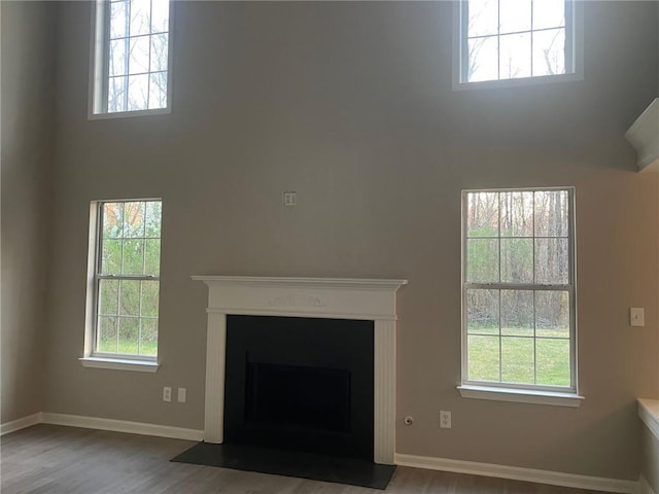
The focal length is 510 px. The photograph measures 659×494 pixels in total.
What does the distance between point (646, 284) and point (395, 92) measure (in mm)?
2197

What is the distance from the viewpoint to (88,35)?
477 centimetres

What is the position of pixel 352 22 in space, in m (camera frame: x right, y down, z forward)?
(0.18, -1.78, 4.00)

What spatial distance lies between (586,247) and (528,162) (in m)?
0.70

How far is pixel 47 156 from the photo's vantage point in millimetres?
4773

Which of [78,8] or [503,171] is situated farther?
[78,8]

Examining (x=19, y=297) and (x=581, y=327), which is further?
(x=19, y=297)

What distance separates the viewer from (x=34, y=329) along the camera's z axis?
463 centimetres

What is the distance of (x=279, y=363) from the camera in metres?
4.03

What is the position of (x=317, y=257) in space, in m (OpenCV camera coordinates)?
(-0.09, 0.09, 3.99)

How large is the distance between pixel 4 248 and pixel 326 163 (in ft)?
9.48

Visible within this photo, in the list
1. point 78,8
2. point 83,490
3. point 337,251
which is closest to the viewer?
point 83,490

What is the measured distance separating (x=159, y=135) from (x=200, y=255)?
1.16 m

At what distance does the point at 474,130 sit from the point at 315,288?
5.47 ft

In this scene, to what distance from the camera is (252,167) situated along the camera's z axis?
4.21 metres

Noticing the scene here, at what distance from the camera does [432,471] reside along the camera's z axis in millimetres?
3578

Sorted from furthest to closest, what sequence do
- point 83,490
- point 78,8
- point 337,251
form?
point 78,8 → point 337,251 → point 83,490

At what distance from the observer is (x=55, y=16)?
4.82 meters

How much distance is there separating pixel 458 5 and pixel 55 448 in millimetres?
4630

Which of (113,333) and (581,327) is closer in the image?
(581,327)

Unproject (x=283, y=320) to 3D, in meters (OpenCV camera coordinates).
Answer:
(-0.36, 0.59, 4.02)

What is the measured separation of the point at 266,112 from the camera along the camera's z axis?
4.20m

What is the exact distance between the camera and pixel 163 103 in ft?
15.1
